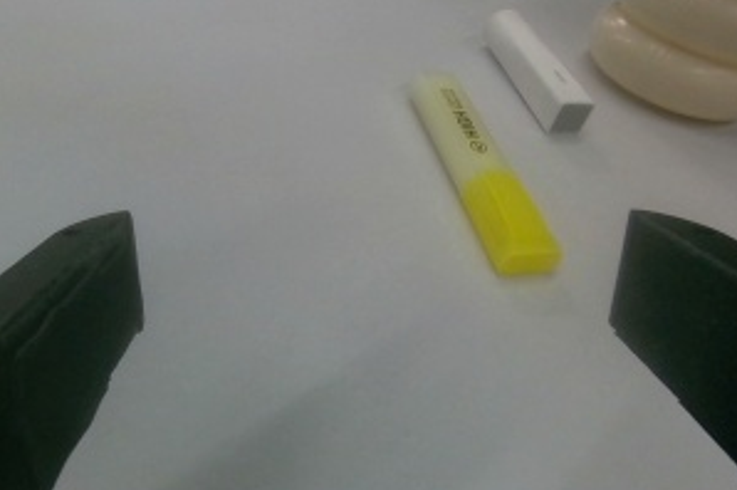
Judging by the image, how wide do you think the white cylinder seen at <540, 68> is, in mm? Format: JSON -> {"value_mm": 24}
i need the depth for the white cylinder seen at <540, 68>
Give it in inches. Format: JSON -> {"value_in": 10.6}
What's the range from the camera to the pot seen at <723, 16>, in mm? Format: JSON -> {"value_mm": 248}
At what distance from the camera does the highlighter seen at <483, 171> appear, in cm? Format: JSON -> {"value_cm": 21.1}
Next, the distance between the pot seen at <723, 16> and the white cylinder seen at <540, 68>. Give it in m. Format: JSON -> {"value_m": 0.082}
